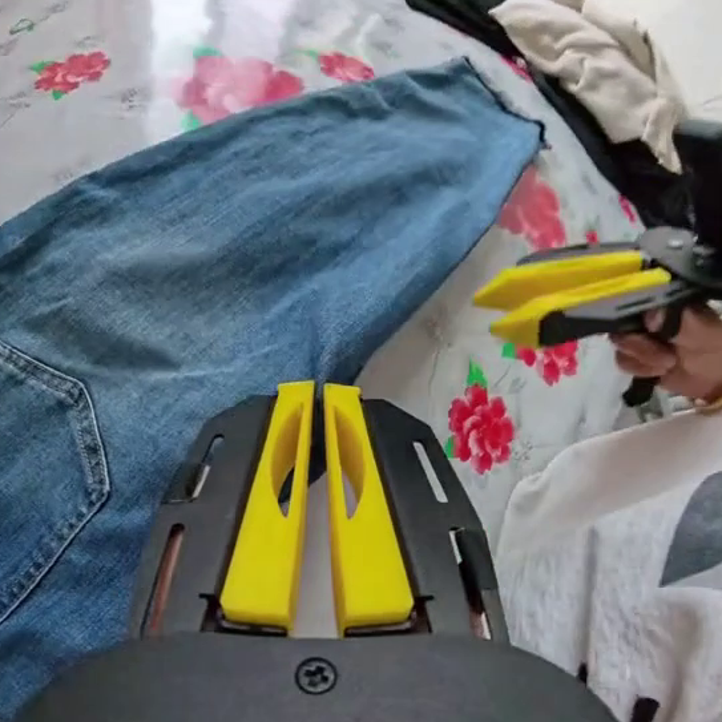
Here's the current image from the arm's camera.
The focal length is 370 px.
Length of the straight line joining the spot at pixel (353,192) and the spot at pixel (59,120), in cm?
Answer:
Around 27.9 centimetres.
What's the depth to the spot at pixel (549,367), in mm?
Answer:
Roughly 386 millimetres from the viewpoint.
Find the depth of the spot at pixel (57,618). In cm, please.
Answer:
I'd say 12.6 centimetres.
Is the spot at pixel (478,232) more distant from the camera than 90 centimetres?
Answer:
no
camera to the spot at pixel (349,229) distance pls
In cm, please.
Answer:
The depth is 29.8 centimetres.
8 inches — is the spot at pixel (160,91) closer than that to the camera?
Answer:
no
